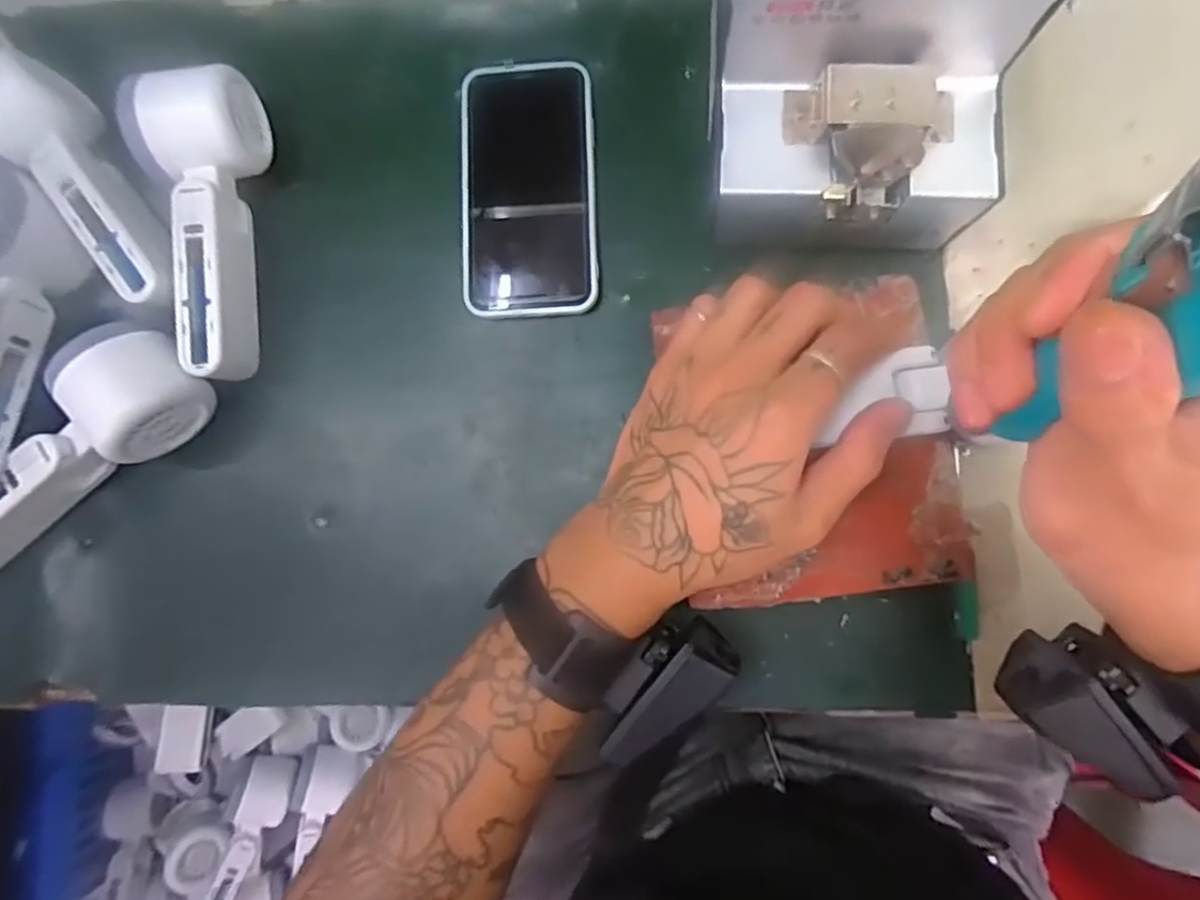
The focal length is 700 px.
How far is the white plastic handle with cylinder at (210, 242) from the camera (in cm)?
36.7
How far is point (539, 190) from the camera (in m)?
0.39
